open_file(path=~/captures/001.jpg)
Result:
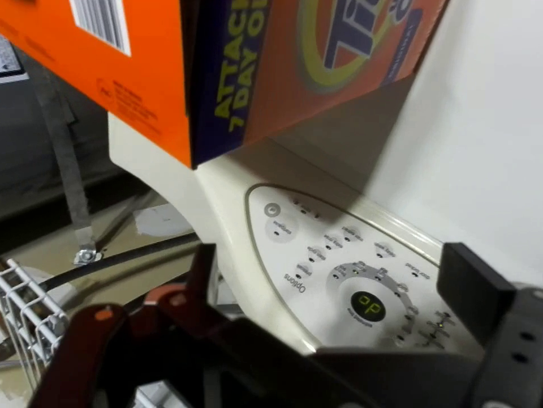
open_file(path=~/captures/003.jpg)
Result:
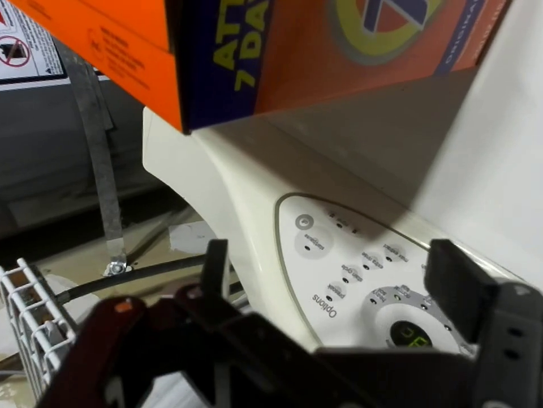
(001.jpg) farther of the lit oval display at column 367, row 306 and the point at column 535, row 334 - the lit oval display at column 367, row 306
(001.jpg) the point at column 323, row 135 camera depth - 47.9 centimetres
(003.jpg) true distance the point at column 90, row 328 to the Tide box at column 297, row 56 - 13.3 centimetres
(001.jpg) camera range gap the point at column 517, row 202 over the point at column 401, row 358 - 28.7 centimetres
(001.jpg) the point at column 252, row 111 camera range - 21.1 centimetres
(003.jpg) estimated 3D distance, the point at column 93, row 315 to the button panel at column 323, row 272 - 29.1 centimetres
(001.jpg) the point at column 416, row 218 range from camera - 44.6 centimetres
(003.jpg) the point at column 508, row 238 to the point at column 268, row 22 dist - 30.3 centimetres
